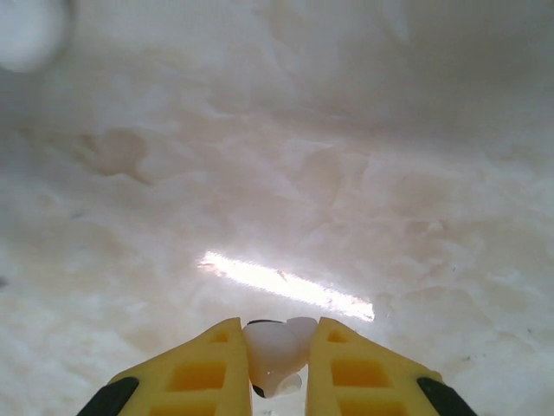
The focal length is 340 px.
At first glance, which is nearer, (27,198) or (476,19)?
(476,19)

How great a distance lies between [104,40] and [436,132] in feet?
0.511

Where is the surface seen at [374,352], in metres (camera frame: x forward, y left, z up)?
(0.073, -0.021, -0.030)

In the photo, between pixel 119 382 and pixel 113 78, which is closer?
pixel 119 382

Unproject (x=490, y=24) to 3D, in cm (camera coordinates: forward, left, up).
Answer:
(12.6, -8.0, 7.0)

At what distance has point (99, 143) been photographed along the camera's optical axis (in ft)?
0.574

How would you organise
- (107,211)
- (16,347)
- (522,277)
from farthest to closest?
(16,347)
(107,211)
(522,277)

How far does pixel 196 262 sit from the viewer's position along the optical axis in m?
0.184

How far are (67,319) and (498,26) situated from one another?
0.900ft

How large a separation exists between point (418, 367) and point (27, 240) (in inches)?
8.94

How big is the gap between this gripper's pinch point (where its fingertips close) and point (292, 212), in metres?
0.080

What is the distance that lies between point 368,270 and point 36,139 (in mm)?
187

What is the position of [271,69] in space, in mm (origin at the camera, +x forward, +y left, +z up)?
(147, 3, 61)

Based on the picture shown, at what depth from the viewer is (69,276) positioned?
20.6 centimetres

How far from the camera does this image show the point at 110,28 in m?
0.156

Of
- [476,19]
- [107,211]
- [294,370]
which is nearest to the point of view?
[294,370]

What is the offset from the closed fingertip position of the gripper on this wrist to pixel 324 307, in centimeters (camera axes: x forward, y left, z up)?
(8.3, -2.4, -1.4)

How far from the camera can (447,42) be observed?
5.14 inches

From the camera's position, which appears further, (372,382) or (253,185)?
(253,185)

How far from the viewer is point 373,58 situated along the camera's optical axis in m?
0.137

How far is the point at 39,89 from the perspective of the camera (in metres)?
0.173

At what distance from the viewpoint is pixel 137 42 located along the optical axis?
15.5 cm

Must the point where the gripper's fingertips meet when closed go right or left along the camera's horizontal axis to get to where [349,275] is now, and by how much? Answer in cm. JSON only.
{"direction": "right", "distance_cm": 3.5}

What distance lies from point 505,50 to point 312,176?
0.088 metres

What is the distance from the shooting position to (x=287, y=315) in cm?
18.2

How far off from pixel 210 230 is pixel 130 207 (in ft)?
0.153

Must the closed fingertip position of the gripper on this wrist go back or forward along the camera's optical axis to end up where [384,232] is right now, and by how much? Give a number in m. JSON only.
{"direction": "forward", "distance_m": 0.065}
